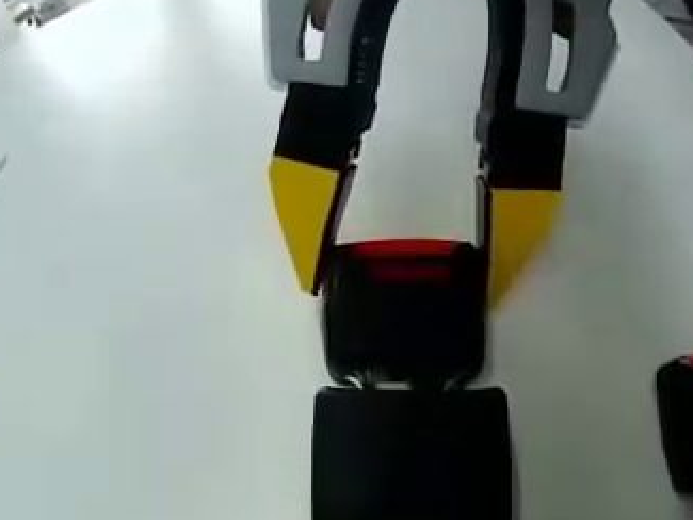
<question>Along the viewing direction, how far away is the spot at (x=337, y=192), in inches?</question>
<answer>The camera is 5.5 inches from the spot at (x=337, y=192).</answer>
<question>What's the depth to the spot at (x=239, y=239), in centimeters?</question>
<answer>It's about 18.4 centimeters away.</answer>
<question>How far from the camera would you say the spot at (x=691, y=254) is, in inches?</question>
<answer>It's roughly 6.1 inches from the lens.</answer>
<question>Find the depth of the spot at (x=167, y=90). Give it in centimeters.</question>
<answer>The spot at (x=167, y=90) sits about 27.3 centimeters away.</answer>
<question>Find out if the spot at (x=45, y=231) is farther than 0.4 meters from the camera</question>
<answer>No</answer>
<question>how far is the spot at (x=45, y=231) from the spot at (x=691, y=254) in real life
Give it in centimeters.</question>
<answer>Roughly 32.2 centimeters.</answer>
